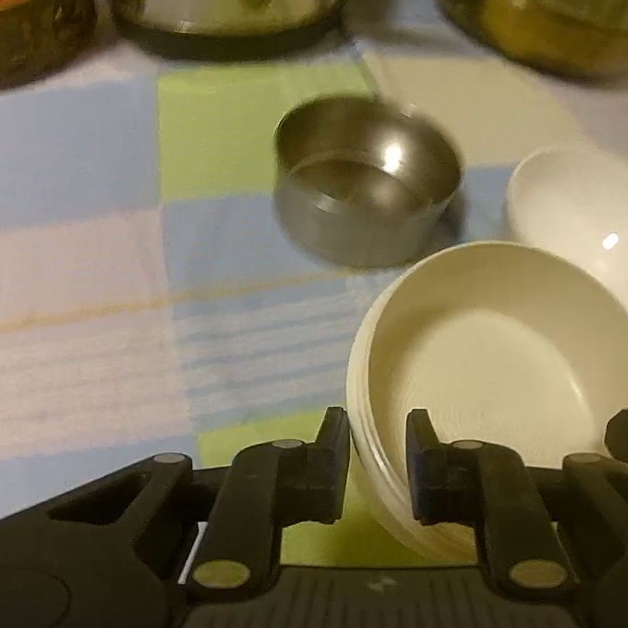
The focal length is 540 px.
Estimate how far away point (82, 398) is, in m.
0.24
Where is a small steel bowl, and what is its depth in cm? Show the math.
Position in the image: (367, 177)
Opposite edges: (275, 147), (441, 215)
Apparent size = √((441 - 275)² + (215 - 147)²) = 179 px
True size ≈ 10.8 cm
Distance from the camera = focal length · true size / apparent size = 540 · 10.8 / 179 = 32.6 cm
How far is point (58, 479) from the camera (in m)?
0.21
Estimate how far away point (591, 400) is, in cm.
19.9
